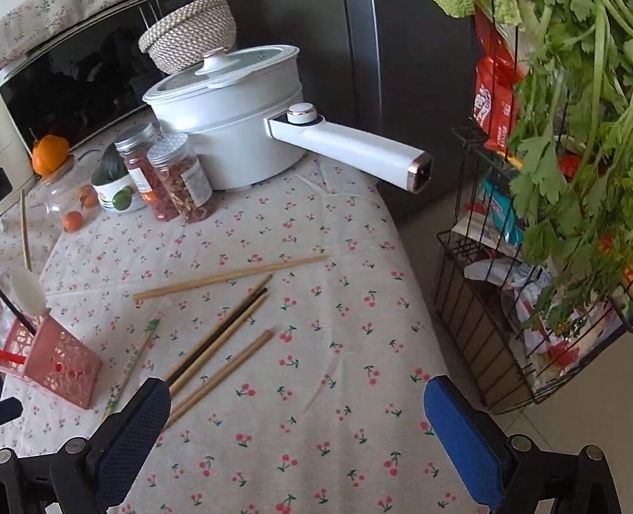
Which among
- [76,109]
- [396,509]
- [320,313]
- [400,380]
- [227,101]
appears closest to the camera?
[396,509]

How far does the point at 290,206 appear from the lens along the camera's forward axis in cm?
40.2

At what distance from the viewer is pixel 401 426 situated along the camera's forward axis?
20.2cm

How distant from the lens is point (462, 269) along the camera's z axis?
42.2cm

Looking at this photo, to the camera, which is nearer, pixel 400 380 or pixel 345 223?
pixel 400 380

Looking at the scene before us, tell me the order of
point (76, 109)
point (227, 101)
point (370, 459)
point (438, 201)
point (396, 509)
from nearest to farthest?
1. point (396, 509)
2. point (370, 459)
3. point (227, 101)
4. point (76, 109)
5. point (438, 201)

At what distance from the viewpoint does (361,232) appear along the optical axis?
1.156ft

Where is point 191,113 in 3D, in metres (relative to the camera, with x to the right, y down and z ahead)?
(-0.149, -0.182, 0.327)

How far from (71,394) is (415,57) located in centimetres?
72.5

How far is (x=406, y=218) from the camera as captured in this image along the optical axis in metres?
0.786

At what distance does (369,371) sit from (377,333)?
0.037 m

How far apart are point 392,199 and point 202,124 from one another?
0.474 m

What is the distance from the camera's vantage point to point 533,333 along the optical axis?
28.4 centimetres

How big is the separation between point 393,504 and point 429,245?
0.640m

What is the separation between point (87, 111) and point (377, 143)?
593 millimetres

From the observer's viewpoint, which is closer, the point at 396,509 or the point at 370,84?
the point at 396,509

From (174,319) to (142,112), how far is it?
0.537m

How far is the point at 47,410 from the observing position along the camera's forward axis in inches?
8.92

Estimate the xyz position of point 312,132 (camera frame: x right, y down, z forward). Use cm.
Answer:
(-0.4, -14.1, 32.5)

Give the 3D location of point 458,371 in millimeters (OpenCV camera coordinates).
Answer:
(273, 209, 505)

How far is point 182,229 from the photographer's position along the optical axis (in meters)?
0.400

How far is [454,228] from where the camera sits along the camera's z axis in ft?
1.347

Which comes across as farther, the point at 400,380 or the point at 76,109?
the point at 76,109
